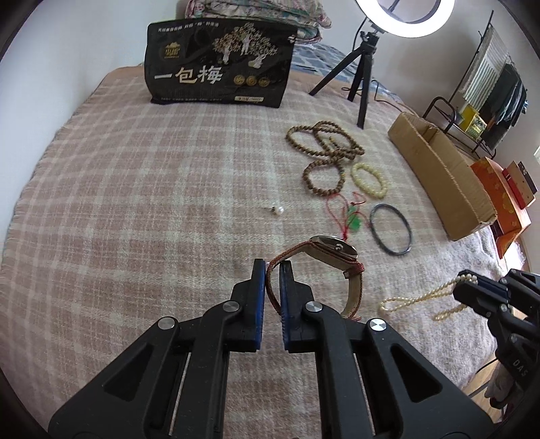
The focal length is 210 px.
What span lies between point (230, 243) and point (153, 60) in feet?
0.998

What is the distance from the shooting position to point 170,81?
0.256 metres

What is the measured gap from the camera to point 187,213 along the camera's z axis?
184 millimetres

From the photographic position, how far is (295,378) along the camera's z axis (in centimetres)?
12.5

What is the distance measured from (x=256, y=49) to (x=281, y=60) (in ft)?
0.142

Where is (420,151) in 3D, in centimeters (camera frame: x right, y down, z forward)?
(25.4, -10.5, 27.5)

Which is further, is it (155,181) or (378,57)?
(378,57)

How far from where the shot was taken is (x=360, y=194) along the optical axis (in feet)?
0.795

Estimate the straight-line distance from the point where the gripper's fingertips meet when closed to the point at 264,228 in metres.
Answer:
0.065

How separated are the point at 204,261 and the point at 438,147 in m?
0.535

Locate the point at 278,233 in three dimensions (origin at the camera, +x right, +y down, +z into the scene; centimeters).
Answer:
(0.7, 1.9, 19.3)

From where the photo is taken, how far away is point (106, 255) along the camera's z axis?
5.67 inches

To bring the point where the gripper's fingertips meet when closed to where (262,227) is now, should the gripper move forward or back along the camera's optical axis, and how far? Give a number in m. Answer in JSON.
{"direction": "forward", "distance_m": 0.062}

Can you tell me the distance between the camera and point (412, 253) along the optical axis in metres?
0.210

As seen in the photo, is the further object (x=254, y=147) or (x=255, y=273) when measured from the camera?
(x=254, y=147)

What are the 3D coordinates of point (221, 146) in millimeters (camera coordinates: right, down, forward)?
(-60, -81, 242)

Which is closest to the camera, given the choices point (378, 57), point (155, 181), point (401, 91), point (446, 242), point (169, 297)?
point (169, 297)

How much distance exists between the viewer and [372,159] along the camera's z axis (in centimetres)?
29.4

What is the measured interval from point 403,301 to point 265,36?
0.390 meters

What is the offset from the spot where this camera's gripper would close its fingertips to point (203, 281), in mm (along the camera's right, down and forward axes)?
(-54, 20, 25)

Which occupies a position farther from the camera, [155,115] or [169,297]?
[155,115]

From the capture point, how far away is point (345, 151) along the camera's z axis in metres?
0.278

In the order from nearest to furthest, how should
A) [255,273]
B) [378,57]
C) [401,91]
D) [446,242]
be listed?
[255,273] → [446,242] → [378,57] → [401,91]

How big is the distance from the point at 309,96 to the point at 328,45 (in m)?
1.325

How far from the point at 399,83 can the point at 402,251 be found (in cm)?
205.7

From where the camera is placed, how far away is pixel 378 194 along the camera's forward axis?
0.803ft

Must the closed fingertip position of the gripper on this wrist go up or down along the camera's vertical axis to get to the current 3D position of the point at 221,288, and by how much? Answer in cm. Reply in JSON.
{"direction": "down", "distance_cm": 2.6}
